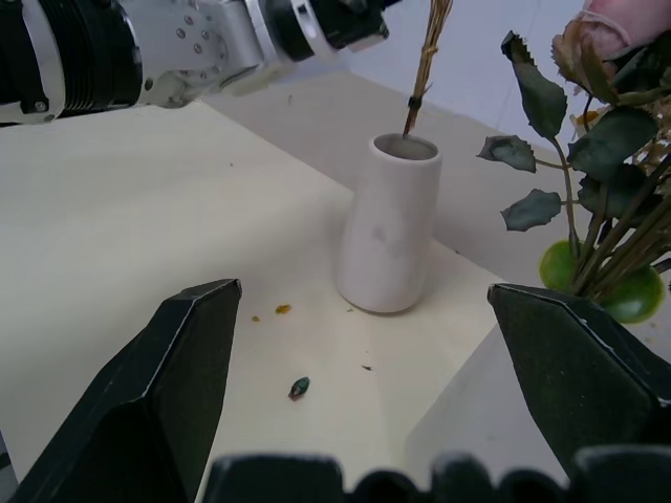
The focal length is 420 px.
Operator: Which of the two, the spot at pixel (330,345) or the spot at pixel (29,113), is further from the camera?
(a) the spot at pixel (330,345) (b) the spot at pixel (29,113)
Robot: (a) the spot at pixel (330,345)
Operator: Does the camera see the spot at pixel (268,78) from a shorter distance than the spot at pixel (198,462)?
(a) Yes (b) No
Robot: (b) No
Operator: What is the direct line distance between the spot at pixel (198,462) and the spot at pixel (330,352)?
(a) 25.8 cm (b) 13.7 cm (c) 7.3 cm (d) 48.6 cm
Robot: (a) 25.8 cm
